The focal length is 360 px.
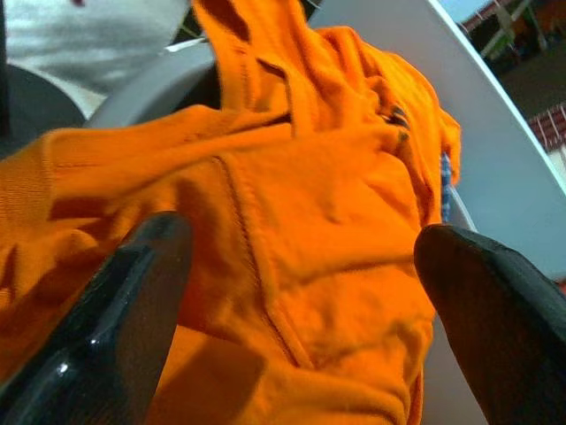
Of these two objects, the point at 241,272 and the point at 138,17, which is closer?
the point at 241,272

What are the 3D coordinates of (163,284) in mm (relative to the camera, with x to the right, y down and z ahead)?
(-27, 16, 78)

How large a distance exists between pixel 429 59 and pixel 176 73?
0.255 meters

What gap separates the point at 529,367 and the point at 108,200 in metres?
0.113

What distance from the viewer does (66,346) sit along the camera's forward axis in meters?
0.055

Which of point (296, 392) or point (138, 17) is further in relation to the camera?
point (138, 17)

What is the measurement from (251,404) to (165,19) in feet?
3.571

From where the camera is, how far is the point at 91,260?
4.14 inches

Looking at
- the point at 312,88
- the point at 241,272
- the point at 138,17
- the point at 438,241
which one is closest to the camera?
the point at 438,241

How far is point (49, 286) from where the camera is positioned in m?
0.097

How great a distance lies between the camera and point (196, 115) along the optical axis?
15.8 centimetres

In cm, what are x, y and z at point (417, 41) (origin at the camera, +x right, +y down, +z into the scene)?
(12.2, -15.6, 32.9)

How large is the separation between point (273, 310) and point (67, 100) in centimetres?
80.0

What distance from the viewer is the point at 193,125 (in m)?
0.155

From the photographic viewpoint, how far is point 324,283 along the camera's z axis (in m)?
0.154

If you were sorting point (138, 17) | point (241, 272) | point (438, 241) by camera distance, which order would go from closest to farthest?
point (438, 241) → point (241, 272) → point (138, 17)

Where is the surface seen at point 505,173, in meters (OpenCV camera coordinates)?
(0.220, -0.037, 0.356)

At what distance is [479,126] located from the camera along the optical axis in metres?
0.344

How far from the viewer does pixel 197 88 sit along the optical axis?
0.191 m

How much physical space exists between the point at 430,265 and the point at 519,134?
1.016 ft

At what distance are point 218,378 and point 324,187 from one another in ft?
0.285

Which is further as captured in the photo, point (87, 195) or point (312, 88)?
point (312, 88)

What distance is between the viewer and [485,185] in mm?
369
